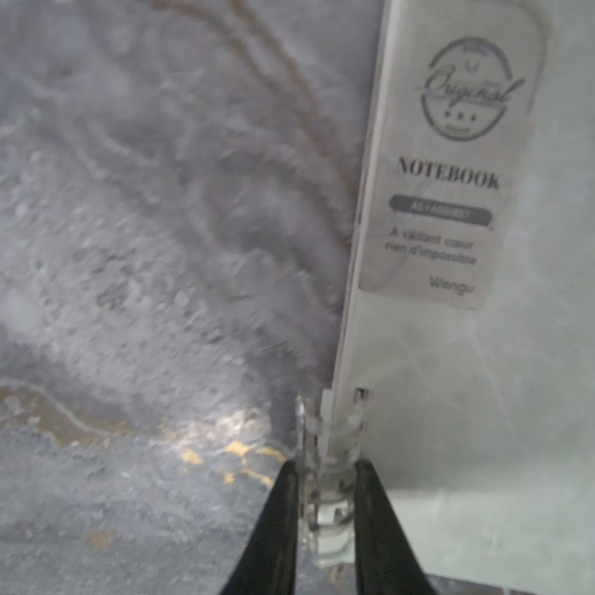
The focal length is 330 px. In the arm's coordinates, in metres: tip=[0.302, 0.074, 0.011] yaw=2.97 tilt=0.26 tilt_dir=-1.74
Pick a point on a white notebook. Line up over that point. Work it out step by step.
White notebook: pixel (591, 309)
Going straight down, the gripper lands at: (333, 482)
Error right in the image ≈ 0.064 m
Error up in the image ≈ 0.049 m
Image right, in the arm's axes = (cos(yaw), sin(yaw)) = (cos(2.97), sin(2.97)) = (-0.985, 0.171)
Image up, in the arm's axes = (-sin(yaw), cos(yaw)) = (-0.171, -0.985)
Move = error right × image right + error up × image up = 0.064 × (-0.985, 0.171) + 0.049 × (-0.171, -0.985) = (-0.071, -0.037) m
Target = tip + move = (0.302, 0.074) + (-0.071, -0.037) = (0.231, 0.037) m
Length of the move = √((-0.071)² + (-0.037)²) = 0.080 m
Lined up before moving (within 0.02 m)? 0.080 ≥ 0.02, so no
